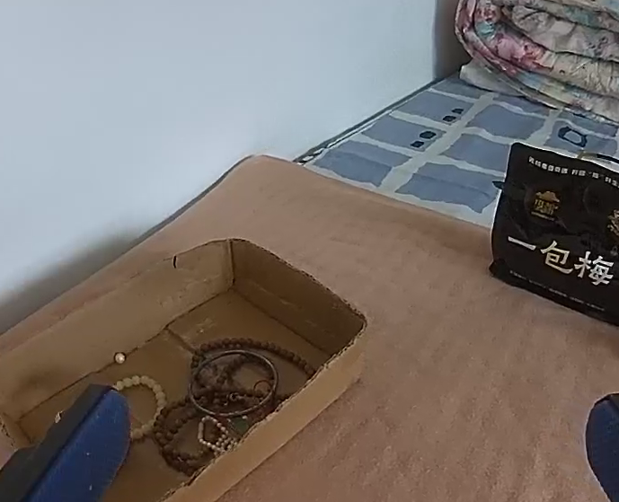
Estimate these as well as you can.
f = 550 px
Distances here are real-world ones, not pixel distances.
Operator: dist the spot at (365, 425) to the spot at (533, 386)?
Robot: 15.1 cm
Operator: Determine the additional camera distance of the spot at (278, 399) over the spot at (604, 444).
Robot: 31.3 cm
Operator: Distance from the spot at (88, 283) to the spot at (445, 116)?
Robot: 73.3 cm
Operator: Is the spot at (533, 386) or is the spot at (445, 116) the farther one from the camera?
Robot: the spot at (445, 116)
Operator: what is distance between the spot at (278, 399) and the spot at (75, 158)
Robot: 30.3 cm
